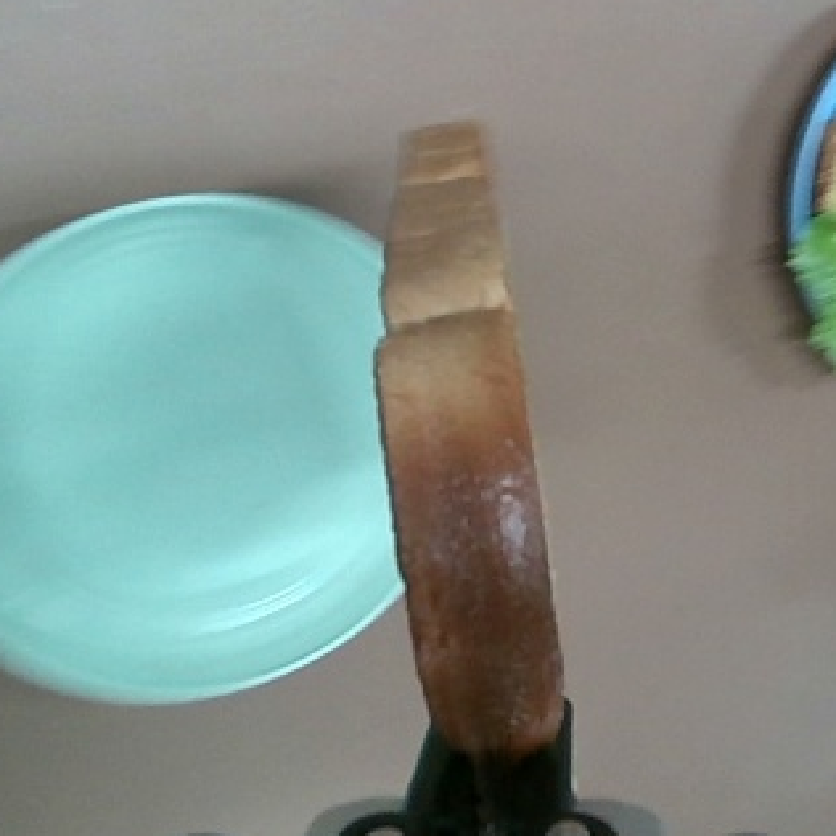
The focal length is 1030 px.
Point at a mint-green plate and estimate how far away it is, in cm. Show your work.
Location: (141, 509)
Endpoints: (122, 208), (153, 702)
Span in the image = √((153 - 122)² + (702 - 208)²) = 495 px
Physical span ≈ 19.3 cm
Depth = focal length × physical span / span in the image = 1030 × 19.3 / 495 = 40.2 cm
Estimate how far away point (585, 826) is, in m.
0.120
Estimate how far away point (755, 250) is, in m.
0.495
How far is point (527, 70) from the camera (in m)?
0.417
